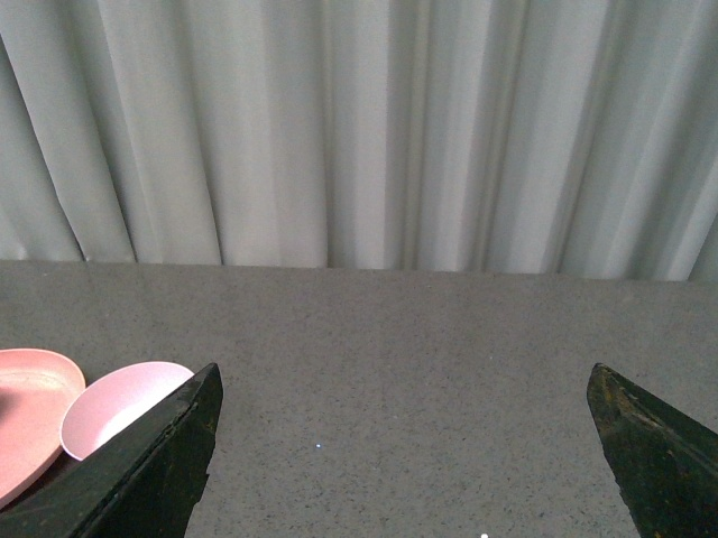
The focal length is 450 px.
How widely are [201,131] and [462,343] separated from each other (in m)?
0.467

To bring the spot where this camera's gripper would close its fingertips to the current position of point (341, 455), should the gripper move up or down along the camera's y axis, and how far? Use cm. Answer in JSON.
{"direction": "down", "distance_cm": 14.8}

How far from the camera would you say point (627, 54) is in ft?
1.927

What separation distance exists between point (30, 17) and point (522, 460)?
745 millimetres

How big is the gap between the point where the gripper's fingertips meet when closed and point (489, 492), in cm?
34.7

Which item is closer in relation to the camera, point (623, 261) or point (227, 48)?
point (227, 48)

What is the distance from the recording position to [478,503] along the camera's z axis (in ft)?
1.238

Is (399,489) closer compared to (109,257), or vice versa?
(399,489)

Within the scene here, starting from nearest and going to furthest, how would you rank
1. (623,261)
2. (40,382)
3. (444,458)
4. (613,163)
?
(444,458)
(40,382)
(613,163)
(623,261)

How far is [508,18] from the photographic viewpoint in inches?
22.07

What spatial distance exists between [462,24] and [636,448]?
59.4 cm

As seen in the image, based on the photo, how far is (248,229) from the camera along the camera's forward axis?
70.7 cm

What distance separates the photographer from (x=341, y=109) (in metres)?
0.620

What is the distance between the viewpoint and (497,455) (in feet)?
1.369

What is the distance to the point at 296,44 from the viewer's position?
559 mm

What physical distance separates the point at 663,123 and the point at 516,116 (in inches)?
7.42

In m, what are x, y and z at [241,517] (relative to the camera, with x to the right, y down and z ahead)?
(-0.098, 0.201, 0.367)

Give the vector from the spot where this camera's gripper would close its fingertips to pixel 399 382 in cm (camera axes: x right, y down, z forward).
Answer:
(3.7, 9.9, 39.9)

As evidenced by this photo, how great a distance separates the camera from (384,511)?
1.218ft

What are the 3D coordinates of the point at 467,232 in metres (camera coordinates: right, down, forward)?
(0.169, -0.066, 0.705)

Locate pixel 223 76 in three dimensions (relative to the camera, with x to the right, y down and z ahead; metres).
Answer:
(-0.180, -0.263, 0.589)

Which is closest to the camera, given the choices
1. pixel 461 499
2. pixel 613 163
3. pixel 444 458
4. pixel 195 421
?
pixel 195 421

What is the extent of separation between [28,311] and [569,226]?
82.3 cm

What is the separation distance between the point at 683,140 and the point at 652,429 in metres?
0.707

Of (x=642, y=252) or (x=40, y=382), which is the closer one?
(x=40, y=382)

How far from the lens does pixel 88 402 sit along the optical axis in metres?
0.424

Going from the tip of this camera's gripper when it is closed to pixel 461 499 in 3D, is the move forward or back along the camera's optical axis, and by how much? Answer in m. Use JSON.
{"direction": "forward", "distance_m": 0.280}
